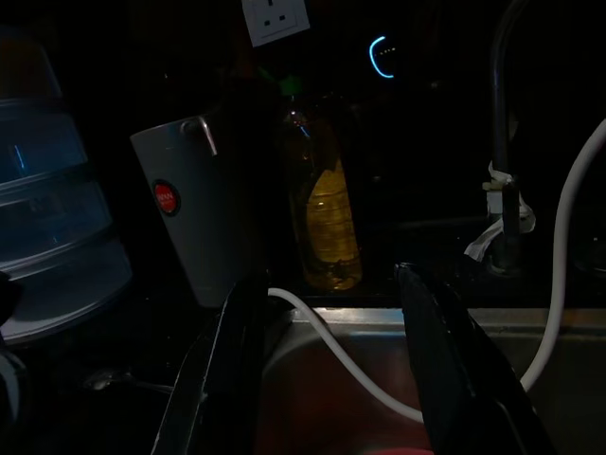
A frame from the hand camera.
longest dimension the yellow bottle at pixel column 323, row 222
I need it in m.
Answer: about 0.254 m
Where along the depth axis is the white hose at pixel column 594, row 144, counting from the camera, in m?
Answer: about 0.287 m
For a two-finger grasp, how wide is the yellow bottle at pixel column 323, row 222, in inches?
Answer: about 2.8 in
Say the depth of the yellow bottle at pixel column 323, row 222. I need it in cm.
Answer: about 47.0 cm
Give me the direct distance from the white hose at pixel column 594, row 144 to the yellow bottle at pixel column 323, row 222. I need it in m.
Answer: about 0.273 m
